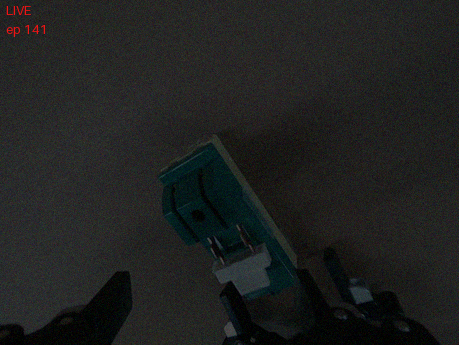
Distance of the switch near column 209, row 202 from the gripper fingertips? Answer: About 1.7 inches.
